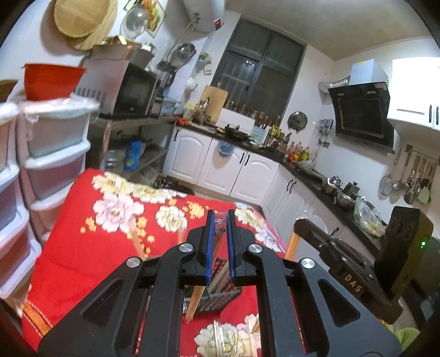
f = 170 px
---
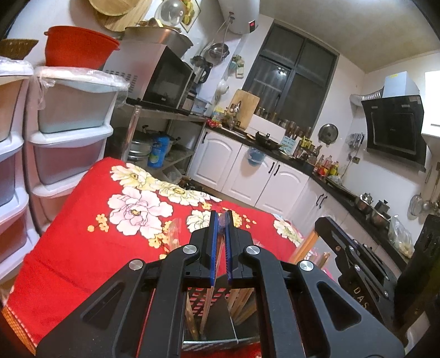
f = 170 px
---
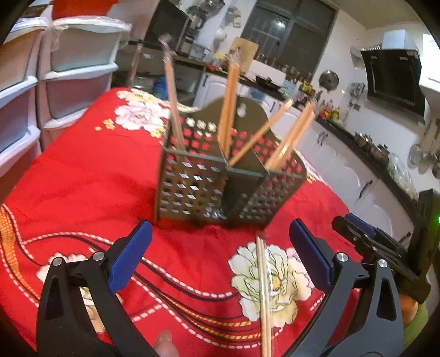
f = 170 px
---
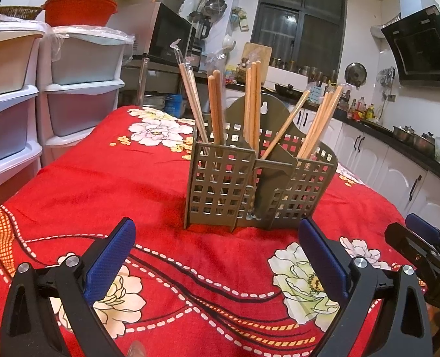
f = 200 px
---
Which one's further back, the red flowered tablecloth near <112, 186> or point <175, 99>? point <175, 99>
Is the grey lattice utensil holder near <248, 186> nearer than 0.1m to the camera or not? nope
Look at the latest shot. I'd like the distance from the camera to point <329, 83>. 1.88m
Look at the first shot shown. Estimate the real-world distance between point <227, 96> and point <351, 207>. 2.10m
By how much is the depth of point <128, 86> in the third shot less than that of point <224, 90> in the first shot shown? 1.69m
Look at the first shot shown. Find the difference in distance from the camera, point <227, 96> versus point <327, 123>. 0.36m
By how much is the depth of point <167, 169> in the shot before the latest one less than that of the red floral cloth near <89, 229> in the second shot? 0.11m
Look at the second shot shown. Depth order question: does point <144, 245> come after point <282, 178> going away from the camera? nope
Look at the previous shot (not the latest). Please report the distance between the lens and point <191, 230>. 0.21m
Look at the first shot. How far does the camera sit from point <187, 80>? 1.80m
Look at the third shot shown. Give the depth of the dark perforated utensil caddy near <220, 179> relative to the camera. 0.18m
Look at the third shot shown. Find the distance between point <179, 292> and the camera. 0.14m
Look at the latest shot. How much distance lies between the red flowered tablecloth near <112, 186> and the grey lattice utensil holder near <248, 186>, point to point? 0.19m
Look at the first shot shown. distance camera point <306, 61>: 1.94m
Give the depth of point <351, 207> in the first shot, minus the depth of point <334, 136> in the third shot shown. -0.32m
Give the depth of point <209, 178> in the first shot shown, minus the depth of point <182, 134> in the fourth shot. 1.46m
